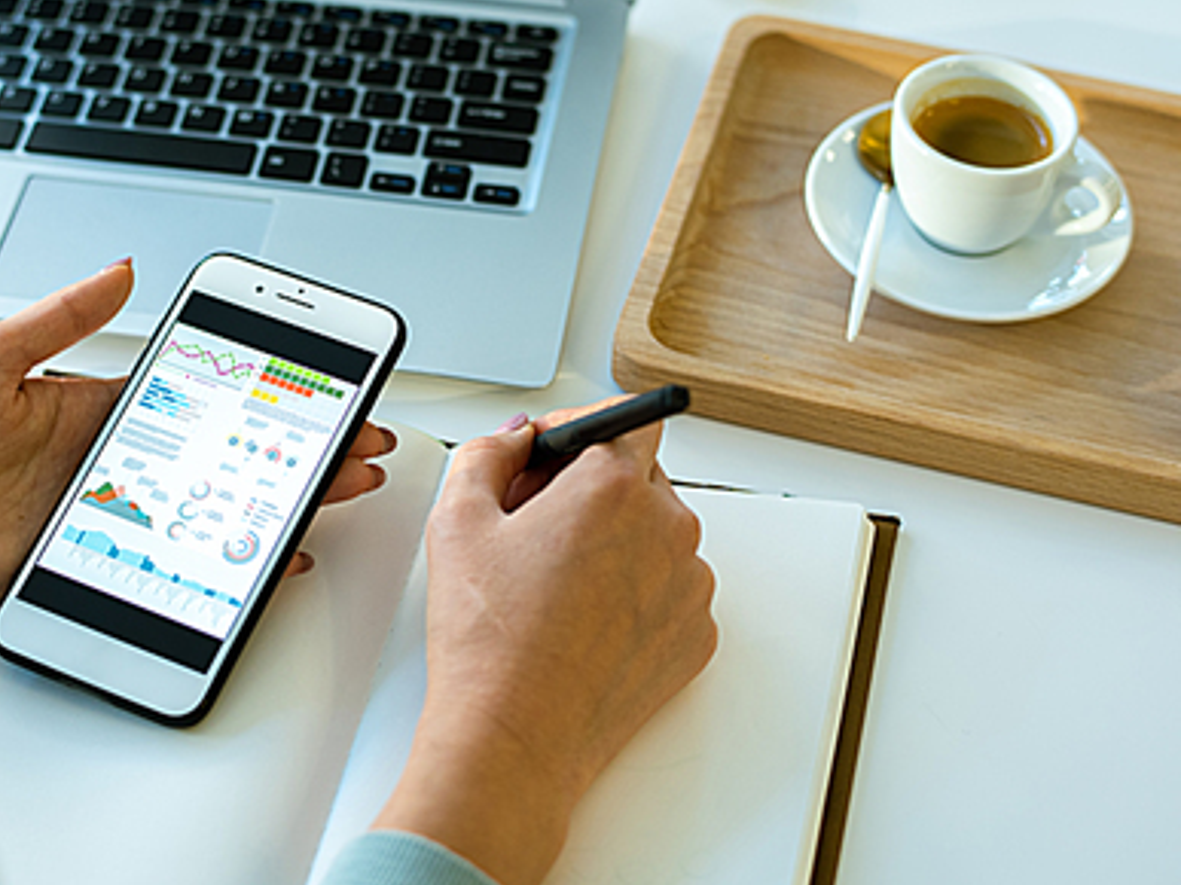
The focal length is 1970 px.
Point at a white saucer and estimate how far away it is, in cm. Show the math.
Location: (944, 273)
Edges: (807, 205), (1103, 285)
Span in the image = sqrt((1103 - 807)^2 + (285 - 205)^2) = 307 px
Physical span: about 10.2 cm
Depth = focal length * physical span / span in the image = 1970 * 10.2 / 307 = 65.5 cm
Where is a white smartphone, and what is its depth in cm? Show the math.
Location: (196, 486)
Edges: (80, 682), (318, 285)
Span in the image = sqrt((318 - 80)^2 + (682 - 285)^2) = 463 px
Physical span: about 13.9 cm
Depth = focal length * physical span / span in the image = 1970 * 13.9 / 463 = 59.1 cm
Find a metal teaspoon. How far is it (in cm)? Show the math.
Location: (880, 212)
Edges: (852, 340), (886, 108)
Span in the image = sqrt((886 - 852)^2 + (340 - 108)^2) = 234 px
Physical span: about 8.1 cm
Depth = focal length * physical span / span in the image = 1970 * 8.1 / 234 = 68.2 cm
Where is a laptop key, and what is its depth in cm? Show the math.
Location: (141, 148)
Edges: (28, 138), (315, 154)
Span in the image = sqrt((315 - 28)^2 + (154 - 138)^2) = 287 px
Physical span: about 10.3 cm
Depth = focal length * physical span / span in the image = 1970 * 10.3 / 287 = 70.7 cm
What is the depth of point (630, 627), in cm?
56.4
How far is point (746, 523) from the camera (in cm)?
60.9
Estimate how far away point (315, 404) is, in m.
0.60
